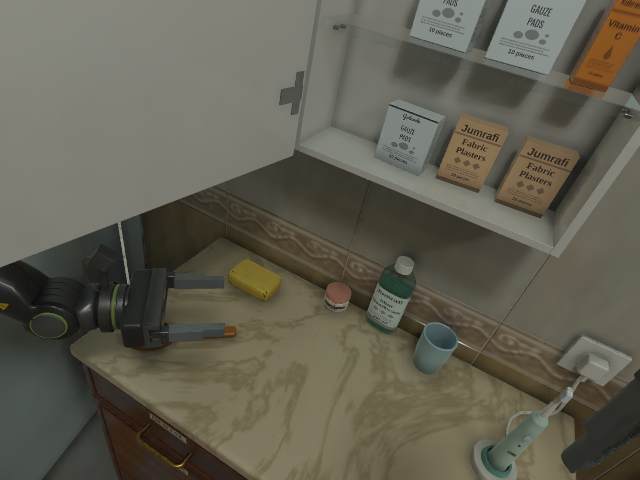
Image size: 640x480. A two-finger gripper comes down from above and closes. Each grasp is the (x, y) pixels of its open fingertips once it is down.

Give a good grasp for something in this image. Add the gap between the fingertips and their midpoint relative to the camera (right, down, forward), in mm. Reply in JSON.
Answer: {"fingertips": [[248, 298], [281, 284]], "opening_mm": 89, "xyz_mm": [-123, 116, 891]}

